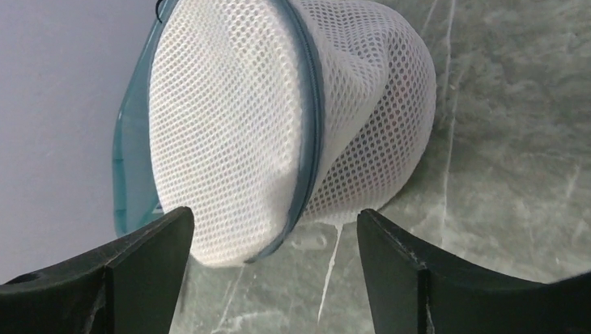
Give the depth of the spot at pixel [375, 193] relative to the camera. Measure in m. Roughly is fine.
Its depth is about 0.21 metres.

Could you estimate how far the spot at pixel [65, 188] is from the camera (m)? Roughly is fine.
I'd estimate 0.62 metres.

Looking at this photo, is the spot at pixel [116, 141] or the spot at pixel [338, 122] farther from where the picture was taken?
It's the spot at pixel [116, 141].

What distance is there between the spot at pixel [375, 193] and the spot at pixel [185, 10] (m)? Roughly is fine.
0.15 metres

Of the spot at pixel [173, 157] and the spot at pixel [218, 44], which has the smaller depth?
The spot at pixel [218, 44] sits closer.

